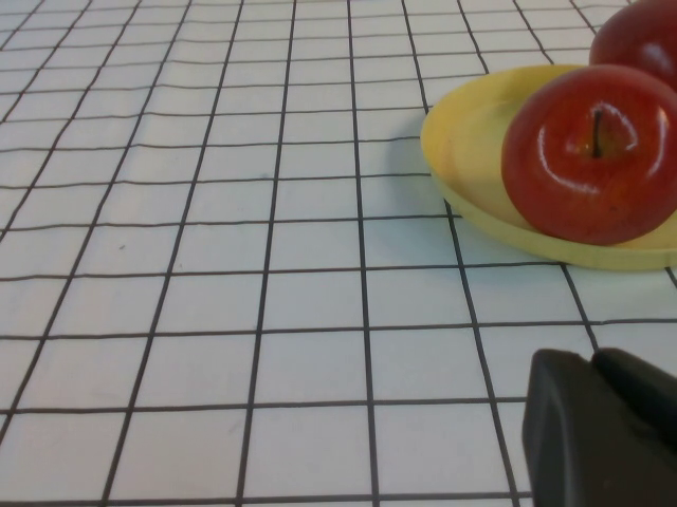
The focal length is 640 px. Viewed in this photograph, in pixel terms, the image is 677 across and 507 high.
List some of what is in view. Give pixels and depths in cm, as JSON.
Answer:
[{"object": "yellow plate", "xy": [465, 138], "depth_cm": 38.5}, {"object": "apple", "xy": [587, 158], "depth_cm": 26.6}]

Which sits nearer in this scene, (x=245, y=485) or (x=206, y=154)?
(x=245, y=485)

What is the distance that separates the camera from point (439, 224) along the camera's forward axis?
0.33 meters

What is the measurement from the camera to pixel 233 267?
31.2cm

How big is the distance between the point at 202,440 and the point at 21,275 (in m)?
0.14

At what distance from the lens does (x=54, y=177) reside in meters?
0.38

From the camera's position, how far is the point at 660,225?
279 millimetres

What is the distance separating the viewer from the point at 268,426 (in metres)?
0.24

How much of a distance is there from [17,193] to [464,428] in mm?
282

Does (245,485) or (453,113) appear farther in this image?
(453,113)

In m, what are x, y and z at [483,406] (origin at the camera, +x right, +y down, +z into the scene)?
(0.057, 0.055, 0.246)

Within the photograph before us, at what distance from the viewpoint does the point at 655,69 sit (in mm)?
320

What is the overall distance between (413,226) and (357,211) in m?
0.03

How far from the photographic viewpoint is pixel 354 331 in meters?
0.28

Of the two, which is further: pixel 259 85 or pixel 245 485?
pixel 259 85

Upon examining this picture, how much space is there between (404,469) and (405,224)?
13.8cm

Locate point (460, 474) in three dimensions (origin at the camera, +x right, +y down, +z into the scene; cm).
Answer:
(4.4, 7.5, 22.6)

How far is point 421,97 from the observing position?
0.43m
